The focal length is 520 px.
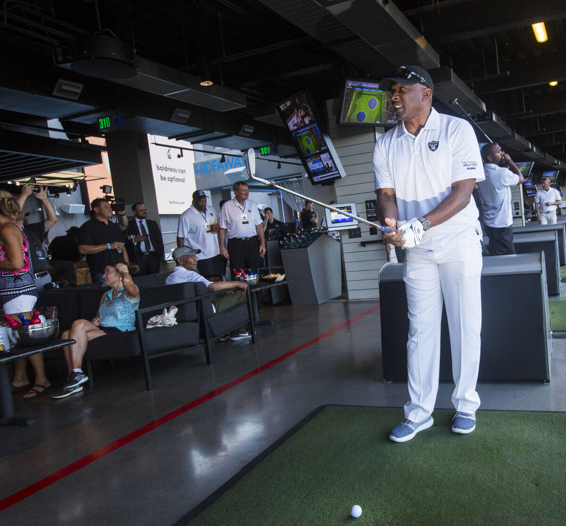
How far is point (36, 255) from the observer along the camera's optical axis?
5.19 metres

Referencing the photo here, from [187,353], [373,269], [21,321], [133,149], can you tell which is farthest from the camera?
[133,149]

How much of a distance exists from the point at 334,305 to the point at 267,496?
5.67 metres

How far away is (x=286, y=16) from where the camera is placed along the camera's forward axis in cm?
480

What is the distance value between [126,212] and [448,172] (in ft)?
30.4

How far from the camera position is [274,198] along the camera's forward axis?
26.7 m

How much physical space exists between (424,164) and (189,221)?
460 cm

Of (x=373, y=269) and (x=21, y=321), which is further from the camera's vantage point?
(x=373, y=269)

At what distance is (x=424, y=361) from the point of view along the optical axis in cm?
276

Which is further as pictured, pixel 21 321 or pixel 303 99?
pixel 303 99

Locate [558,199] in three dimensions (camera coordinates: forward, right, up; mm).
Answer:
(13148, 6969, 1610)

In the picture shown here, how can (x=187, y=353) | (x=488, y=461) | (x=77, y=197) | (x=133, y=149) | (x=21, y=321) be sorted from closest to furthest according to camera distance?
(x=488, y=461), (x=21, y=321), (x=187, y=353), (x=133, y=149), (x=77, y=197)

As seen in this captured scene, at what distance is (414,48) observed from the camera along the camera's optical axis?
5.88m

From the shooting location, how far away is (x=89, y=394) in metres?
4.38

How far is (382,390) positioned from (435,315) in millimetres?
1048

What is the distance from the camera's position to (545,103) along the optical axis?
13.0 m

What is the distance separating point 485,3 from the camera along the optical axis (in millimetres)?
6371

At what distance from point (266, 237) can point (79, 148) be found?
158 inches

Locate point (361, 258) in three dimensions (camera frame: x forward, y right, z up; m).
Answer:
(8.08, 1.22, 0.07)

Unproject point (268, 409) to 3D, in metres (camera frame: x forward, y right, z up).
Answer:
(3.53, -0.10, -1.00)

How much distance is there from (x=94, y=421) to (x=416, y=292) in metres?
2.43

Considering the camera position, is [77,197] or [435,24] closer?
[435,24]

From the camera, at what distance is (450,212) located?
8.52 feet
